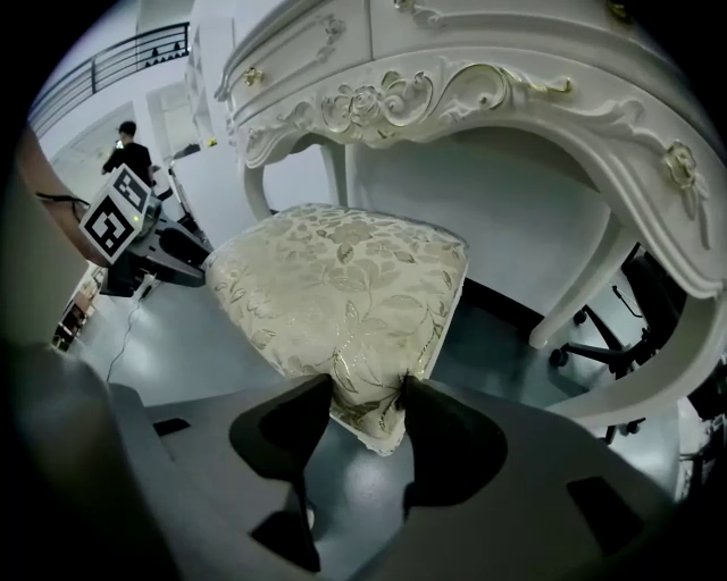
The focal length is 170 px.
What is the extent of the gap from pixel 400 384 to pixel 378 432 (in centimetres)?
3.5

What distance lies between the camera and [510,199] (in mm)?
372

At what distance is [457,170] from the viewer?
426 mm

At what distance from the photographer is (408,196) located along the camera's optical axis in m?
0.587

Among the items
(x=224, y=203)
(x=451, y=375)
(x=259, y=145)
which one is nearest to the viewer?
(x=259, y=145)

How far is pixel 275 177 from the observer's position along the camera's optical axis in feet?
3.508

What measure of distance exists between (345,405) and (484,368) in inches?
22.96

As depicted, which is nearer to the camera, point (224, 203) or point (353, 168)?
point (353, 168)

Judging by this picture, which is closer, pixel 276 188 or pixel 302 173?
pixel 302 173

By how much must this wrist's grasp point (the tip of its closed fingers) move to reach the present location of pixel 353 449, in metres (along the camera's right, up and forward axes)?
(-0.029, -0.379, 0.262)

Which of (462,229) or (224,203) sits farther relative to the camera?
(224,203)

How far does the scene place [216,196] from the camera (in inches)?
40.42

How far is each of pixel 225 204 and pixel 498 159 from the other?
1.762m

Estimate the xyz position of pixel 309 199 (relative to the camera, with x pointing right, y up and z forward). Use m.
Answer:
(-0.355, 0.566, 0.963)

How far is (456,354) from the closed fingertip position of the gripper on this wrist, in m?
0.537

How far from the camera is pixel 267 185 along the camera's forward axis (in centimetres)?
120.2

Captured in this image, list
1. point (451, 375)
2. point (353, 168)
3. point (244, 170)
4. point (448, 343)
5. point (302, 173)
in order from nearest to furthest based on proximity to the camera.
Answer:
point (244, 170), point (451, 375), point (448, 343), point (353, 168), point (302, 173)

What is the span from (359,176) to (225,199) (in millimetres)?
1249

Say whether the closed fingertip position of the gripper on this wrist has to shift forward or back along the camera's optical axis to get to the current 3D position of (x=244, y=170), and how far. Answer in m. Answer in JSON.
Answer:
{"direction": "forward", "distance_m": 0.248}

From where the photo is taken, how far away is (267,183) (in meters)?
1.181

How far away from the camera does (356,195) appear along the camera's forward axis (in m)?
0.738

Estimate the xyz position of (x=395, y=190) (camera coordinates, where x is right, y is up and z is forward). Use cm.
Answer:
(11.0, 38.7, 60.3)

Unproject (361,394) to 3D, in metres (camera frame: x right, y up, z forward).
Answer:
(-0.003, -0.060, 0.092)

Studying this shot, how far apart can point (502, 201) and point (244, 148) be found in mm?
664

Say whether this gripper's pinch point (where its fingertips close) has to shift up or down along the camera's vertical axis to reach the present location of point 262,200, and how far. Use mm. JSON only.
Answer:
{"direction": "up", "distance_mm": 334}

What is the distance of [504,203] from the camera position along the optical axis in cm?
39.0

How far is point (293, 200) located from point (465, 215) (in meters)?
1.100
